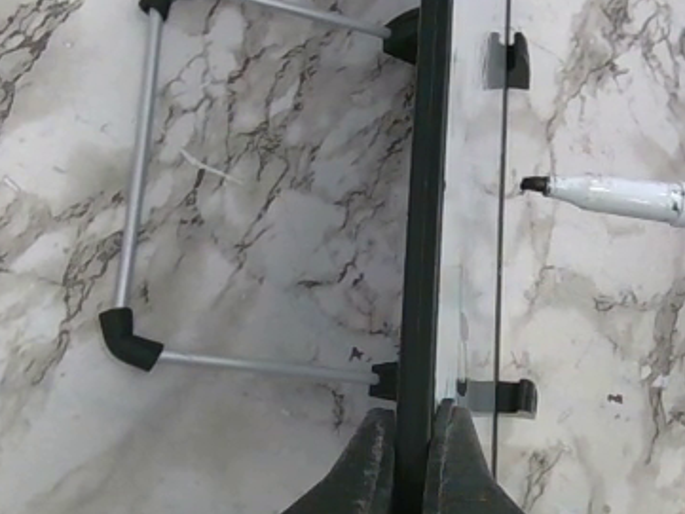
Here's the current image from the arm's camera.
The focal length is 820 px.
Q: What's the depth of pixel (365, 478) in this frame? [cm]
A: 10.3 cm.
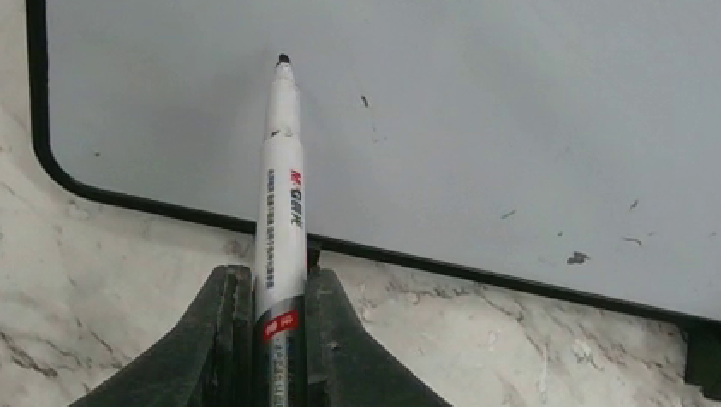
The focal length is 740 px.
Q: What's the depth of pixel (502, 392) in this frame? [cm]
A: 27.5 cm.
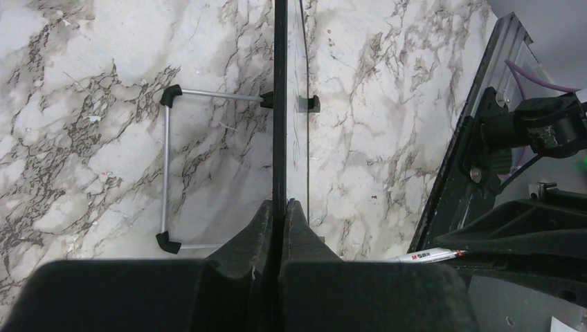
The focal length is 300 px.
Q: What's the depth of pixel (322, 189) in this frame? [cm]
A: 36.8 cm.
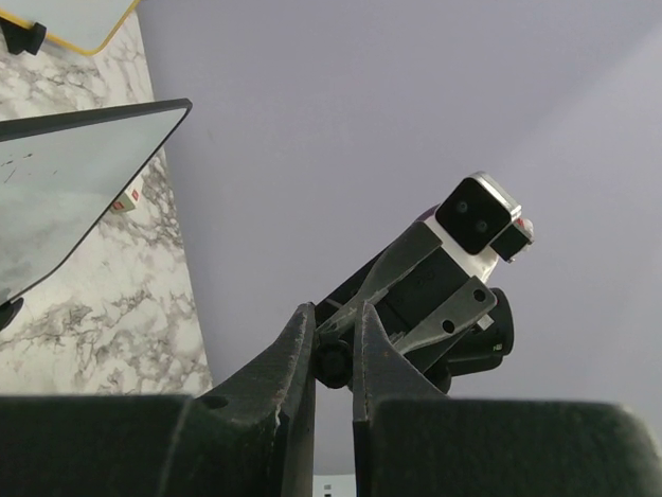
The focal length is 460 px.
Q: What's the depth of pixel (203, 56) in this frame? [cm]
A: 84.7 cm.
